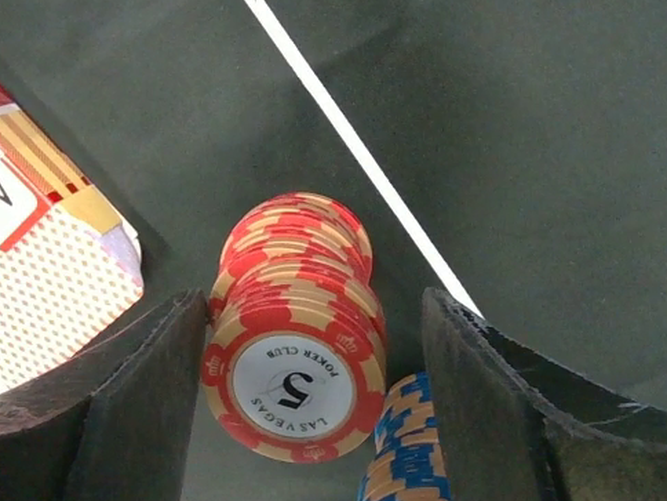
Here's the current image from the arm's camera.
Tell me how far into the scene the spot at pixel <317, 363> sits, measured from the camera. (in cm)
12.4 centimeters

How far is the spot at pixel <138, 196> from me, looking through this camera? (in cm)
17.8 centimeters

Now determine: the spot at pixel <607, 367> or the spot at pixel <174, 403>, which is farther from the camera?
The spot at pixel <607, 367>

